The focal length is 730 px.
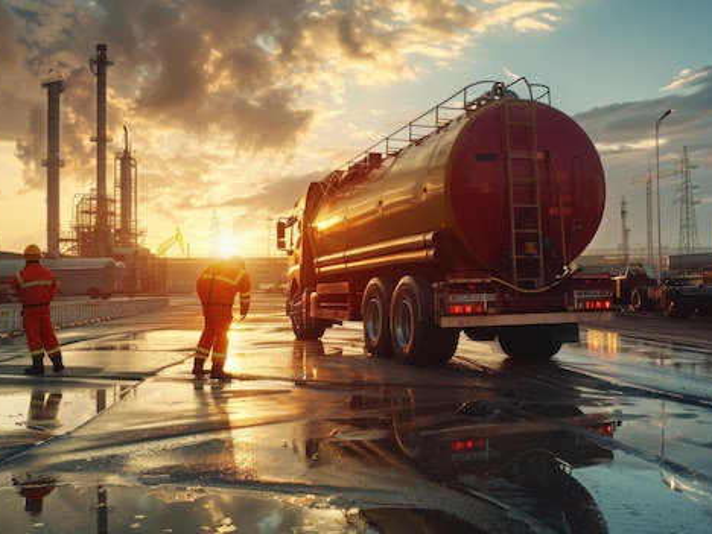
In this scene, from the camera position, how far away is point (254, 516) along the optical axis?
3599 mm

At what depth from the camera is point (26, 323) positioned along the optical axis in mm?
10111

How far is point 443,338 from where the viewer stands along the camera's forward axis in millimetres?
10432

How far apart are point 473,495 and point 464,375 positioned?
225 inches

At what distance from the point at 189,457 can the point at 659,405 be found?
4444 millimetres

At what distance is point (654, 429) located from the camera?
5.66 metres

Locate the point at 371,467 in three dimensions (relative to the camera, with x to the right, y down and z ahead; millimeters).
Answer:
(101, 1259, 4550)

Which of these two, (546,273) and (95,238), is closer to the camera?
(546,273)

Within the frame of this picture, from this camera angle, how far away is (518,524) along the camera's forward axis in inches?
135

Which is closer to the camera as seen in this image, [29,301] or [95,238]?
[29,301]

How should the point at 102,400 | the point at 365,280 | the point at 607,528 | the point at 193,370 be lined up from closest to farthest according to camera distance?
1. the point at 607,528
2. the point at 102,400
3. the point at 193,370
4. the point at 365,280

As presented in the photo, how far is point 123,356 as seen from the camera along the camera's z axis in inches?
483

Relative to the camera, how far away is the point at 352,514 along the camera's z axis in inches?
142

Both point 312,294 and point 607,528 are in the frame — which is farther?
point 312,294

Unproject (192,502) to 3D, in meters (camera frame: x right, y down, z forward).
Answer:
(-0.86, 1.24, 3.85)

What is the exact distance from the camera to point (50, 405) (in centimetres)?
721

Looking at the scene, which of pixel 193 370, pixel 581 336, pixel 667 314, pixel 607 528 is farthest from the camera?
pixel 667 314

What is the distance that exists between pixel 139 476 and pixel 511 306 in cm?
666

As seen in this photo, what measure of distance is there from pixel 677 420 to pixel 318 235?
34.7 ft

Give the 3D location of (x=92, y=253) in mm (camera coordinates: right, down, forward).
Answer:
(-26671, -1388, 74381)

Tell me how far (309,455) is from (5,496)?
1823 mm

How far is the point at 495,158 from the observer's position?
33.3 feet

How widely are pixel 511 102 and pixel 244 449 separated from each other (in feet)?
23.4
